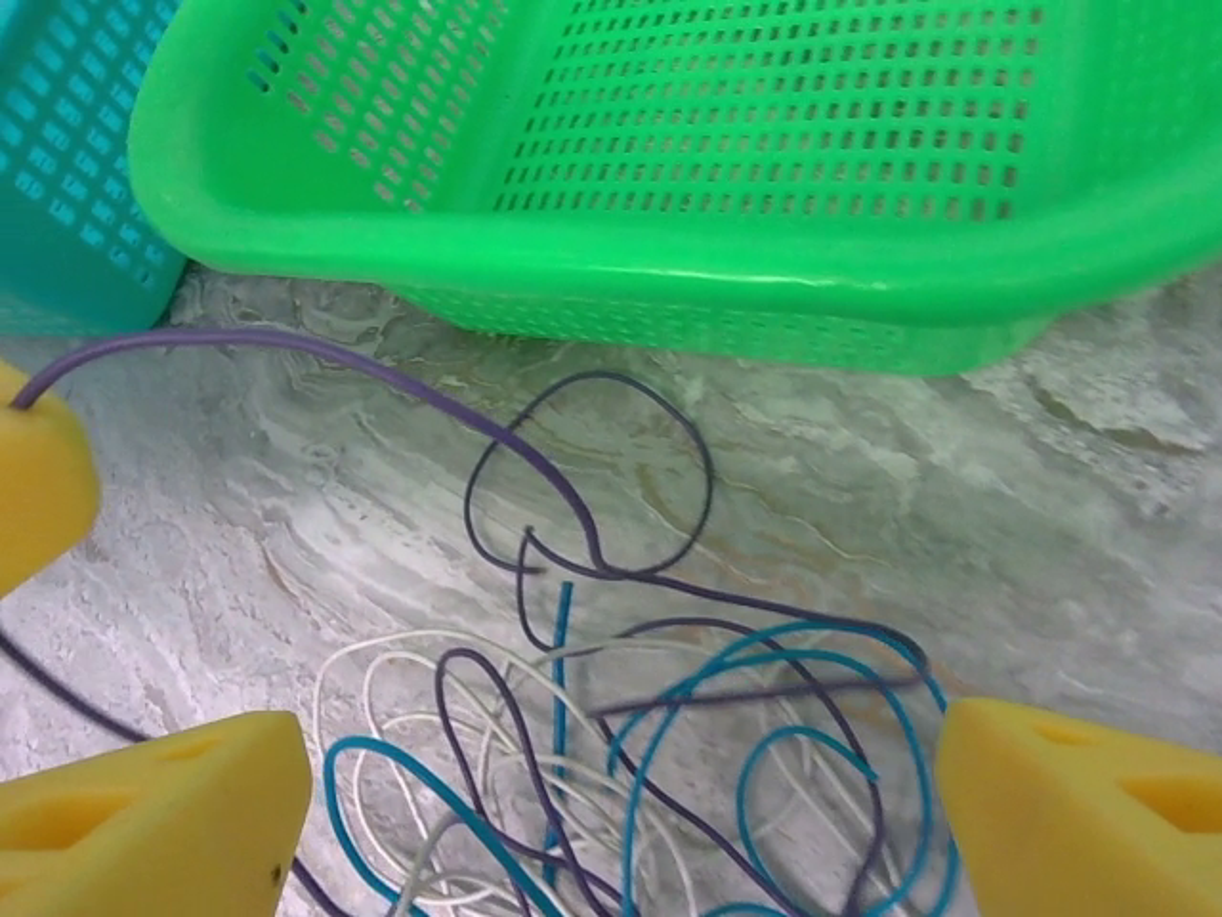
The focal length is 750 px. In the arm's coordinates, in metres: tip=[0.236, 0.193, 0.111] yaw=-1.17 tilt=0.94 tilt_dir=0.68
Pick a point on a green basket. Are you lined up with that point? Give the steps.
Green basket: at (833, 182)
Where the gripper would land if lowered vertically: (764, 774)
Gap right in the image ≈ 0.039 m
Gap up in the image ≈ 0.162 m
Image right, in the arm's axes = (cos(yaw), sin(yaw)) = (cos(-1.17), sin(-1.17)) = (0.390, -0.921)
Image up, in the arm's axes = (-sin(yaw), cos(yaw)) = (0.921, 0.390)
Move = gap right × image right + gap up × image up = 0.039 × (0.390, -0.921) + 0.162 × (0.921, 0.390) = (0.164, 0.027) m
Target = tip + move = (0.236, 0.193) + (0.164, 0.027) = (0.400, 0.220) m
Distance to move = √(0.164² + 0.027²) = 0.166 m
Lined up (within 0.02 m)? 0.166 ≥ 0.02, so no
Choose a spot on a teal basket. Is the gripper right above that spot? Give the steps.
Teal basket: at (86, 268)
Where the gripper would land if lowered vertically: (764, 774)
Gap right in the image ≈ -0.225 m
Gap up in the image ≈ 0.178 m
Image right, in the arm's axes = (cos(yaw), sin(yaw)) = (cos(-1.17), sin(-1.17)) = (0.390, -0.921)
Image up, in the arm's axes = (-sin(yaw), cos(yaw)) = (0.921, 0.390)
Move = gap right × image right + gap up × image up = -0.225 × (0.390, -0.921) + 0.178 × (0.921, 0.390) = (0.076, 0.277) m
Target = tip + move = (0.236, 0.193) + (0.076, 0.277) = (0.312, 0.470) m
Distance to move = √(0.076² + 0.277²) = 0.287 m
Lined up (within 0.02 m)? 0.287 ≥ 0.02, so no
